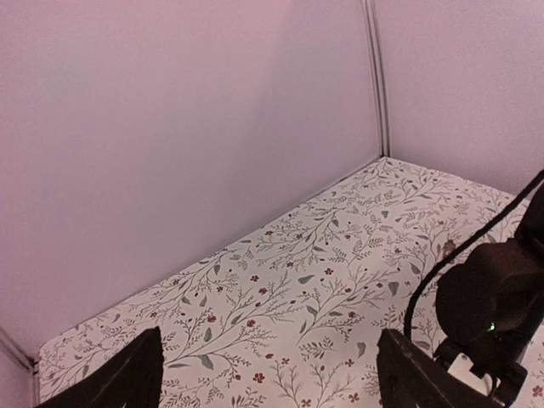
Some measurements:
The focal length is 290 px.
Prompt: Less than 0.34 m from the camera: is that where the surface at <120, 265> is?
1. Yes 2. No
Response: 2

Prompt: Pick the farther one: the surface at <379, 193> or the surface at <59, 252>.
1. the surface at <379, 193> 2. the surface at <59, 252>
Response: 1

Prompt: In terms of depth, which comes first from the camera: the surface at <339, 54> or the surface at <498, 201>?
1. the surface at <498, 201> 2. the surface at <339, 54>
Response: 1

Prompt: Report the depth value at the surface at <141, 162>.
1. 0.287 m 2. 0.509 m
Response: 2

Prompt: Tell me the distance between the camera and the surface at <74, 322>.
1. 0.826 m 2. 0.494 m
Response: 2

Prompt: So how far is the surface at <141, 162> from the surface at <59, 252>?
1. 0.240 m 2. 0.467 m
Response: 1

